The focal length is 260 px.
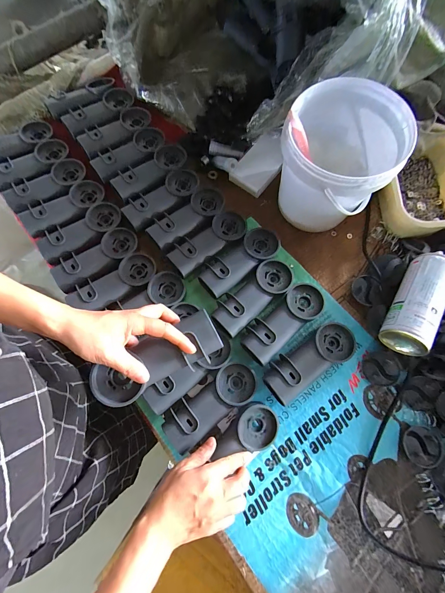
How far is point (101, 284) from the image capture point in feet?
1.55

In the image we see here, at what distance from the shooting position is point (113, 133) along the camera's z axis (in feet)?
1.80

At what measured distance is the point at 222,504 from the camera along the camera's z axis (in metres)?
0.32

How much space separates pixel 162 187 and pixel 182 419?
1.397 feet

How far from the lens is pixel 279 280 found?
1.551ft

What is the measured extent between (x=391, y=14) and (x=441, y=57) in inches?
8.63

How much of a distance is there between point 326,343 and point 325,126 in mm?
369

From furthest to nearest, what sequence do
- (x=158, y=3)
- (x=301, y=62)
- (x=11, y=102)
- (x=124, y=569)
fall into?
(x=11, y=102) > (x=158, y=3) > (x=301, y=62) > (x=124, y=569)

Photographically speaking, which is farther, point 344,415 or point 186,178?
point 186,178

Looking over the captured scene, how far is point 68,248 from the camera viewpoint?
19.19 inches

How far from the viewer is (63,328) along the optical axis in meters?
0.27

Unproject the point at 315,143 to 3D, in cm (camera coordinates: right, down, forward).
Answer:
(16.9, -28.0, 47.6)

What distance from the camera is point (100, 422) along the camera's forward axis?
0.48 metres

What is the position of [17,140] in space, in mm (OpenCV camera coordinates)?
(-430, -327, 547)

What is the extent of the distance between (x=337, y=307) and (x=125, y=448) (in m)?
0.47

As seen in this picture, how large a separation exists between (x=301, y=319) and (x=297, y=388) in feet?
0.36

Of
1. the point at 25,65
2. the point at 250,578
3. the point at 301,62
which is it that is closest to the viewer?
the point at 250,578

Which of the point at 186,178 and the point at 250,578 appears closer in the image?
the point at 250,578

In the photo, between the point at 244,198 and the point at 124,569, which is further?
the point at 244,198

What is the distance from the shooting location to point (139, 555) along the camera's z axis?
0.28 metres

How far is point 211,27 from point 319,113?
38.8cm

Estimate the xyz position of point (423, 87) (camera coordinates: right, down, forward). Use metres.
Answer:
(0.397, -0.414, 0.517)

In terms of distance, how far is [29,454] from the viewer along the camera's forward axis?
0.642 ft
